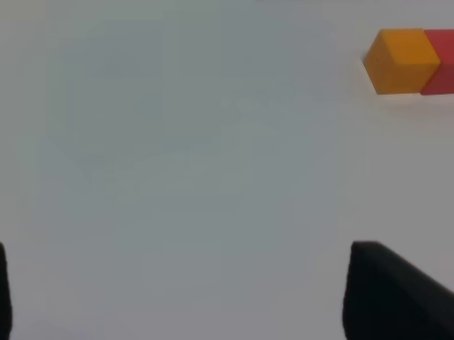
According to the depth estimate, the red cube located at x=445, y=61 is 368 mm from the camera.
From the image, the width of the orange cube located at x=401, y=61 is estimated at 51 mm.
